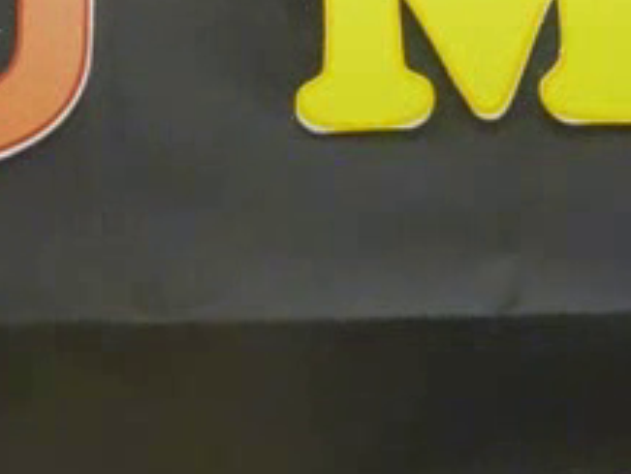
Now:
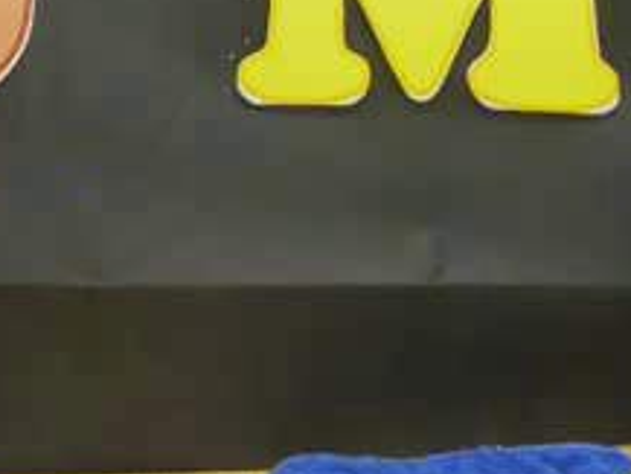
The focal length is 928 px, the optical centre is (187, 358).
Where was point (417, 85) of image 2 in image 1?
[485, 103]
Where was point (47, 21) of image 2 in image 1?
[106, 59]
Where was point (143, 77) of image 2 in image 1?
[203, 109]
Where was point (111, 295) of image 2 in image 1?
[177, 331]
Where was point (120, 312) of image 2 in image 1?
[187, 348]
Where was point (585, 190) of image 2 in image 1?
out of view
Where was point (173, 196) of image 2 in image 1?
[236, 229]
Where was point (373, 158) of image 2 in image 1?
[444, 182]
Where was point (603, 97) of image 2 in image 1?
out of view
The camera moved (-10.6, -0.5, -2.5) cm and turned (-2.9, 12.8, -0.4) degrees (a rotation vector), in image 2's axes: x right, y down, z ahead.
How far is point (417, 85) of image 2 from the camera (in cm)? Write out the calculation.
In image 1: (485, 103)
Lens distortion: too large to triangulate
Estimated depth ~ 69.9 cm
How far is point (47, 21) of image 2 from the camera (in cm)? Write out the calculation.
In image 1: (106, 59)
Lens distortion: too large to triangulate
Estimated depth ~ 68.9 cm
